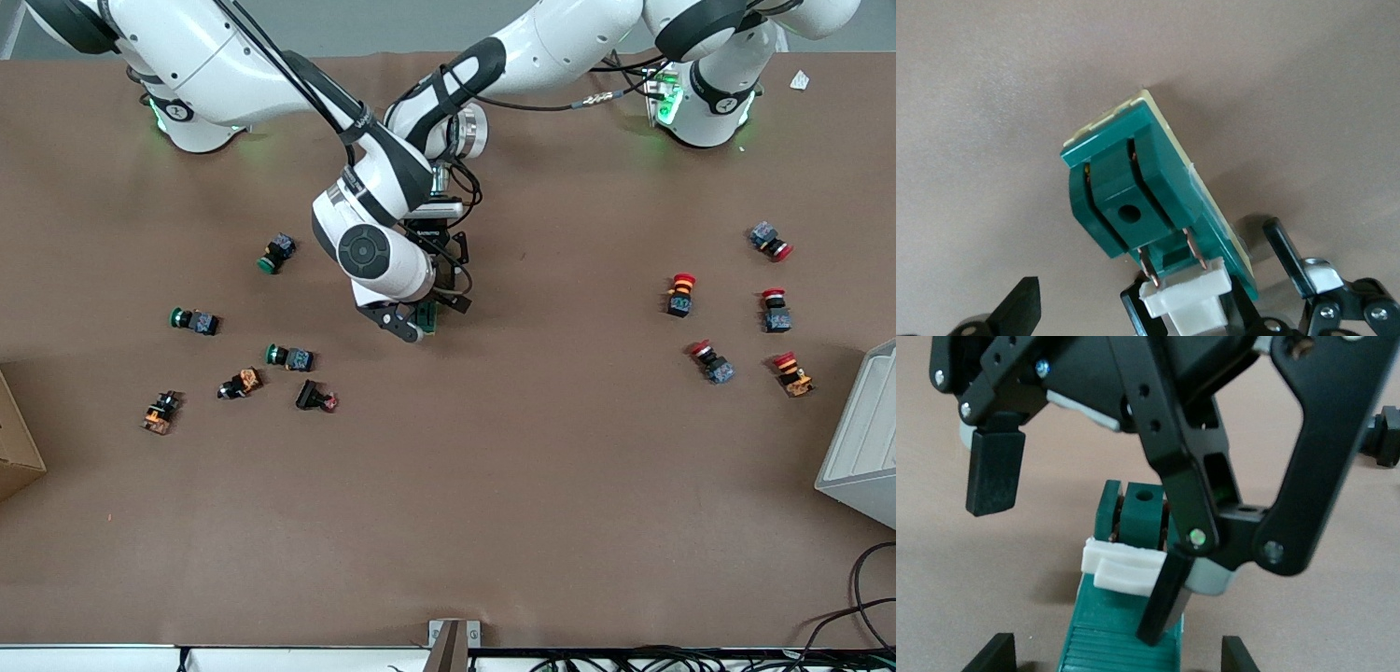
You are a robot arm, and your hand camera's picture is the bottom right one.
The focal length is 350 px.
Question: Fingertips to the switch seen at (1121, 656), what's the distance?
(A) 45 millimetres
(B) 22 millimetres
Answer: (A)

